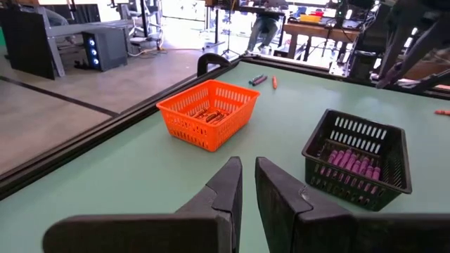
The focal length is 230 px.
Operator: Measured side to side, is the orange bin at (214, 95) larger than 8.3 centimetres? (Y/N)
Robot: Y
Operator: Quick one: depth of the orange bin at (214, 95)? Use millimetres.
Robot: The orange bin at (214, 95) sits about 473 millimetres away.
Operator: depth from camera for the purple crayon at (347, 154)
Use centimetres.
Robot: The purple crayon at (347, 154) sits about 34.9 centimetres away.
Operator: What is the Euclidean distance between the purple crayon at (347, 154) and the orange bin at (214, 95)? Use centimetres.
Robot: The distance is about 26.8 centimetres.
